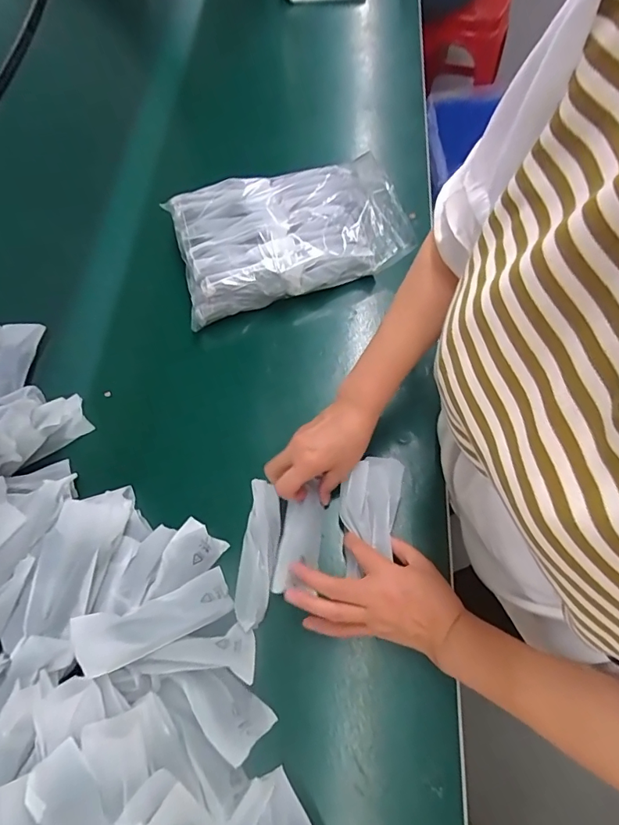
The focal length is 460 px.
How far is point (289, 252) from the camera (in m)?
0.637
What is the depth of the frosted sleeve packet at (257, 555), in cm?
49.0
